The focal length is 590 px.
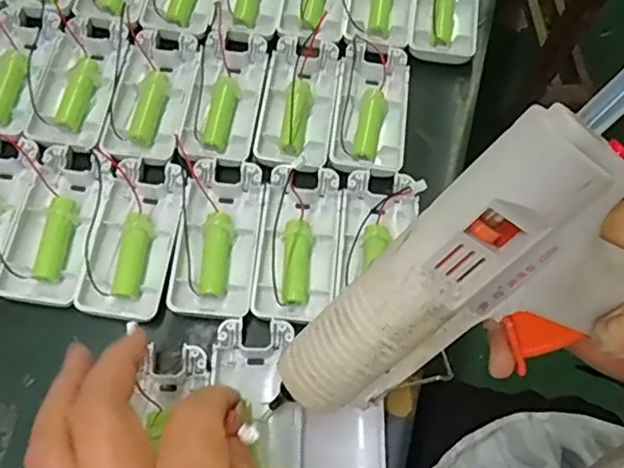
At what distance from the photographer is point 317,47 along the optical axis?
0.39 meters

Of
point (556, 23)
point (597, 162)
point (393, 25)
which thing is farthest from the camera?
point (556, 23)

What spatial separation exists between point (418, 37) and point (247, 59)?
0.12 m

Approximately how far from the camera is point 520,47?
1112 millimetres

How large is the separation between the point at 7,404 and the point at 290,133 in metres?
0.22

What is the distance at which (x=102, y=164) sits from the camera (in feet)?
1.15

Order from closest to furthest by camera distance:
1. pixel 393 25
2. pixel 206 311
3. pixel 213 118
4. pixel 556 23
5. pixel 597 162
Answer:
pixel 597 162 < pixel 206 311 < pixel 213 118 < pixel 393 25 < pixel 556 23

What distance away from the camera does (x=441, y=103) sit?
15.39 inches

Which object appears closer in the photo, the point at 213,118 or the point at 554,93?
the point at 213,118

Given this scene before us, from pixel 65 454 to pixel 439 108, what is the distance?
29.5 cm

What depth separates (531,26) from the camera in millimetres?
1136

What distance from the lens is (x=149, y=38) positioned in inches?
15.21

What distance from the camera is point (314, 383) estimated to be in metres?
0.27

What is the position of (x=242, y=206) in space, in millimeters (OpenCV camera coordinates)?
(-42, -17, 358)

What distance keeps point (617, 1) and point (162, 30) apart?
1281 millimetres

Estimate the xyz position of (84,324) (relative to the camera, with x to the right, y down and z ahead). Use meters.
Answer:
(-0.127, 0.051, 0.332)

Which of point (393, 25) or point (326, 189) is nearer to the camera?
point (326, 189)

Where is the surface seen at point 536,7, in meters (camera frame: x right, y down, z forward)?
(0.438, -0.443, 1.157)

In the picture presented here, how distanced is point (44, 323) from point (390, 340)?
198mm

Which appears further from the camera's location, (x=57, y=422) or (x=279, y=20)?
(x=279, y=20)

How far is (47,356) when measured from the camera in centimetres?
32.3

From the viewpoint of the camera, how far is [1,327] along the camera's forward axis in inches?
12.81

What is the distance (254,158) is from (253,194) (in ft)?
0.07
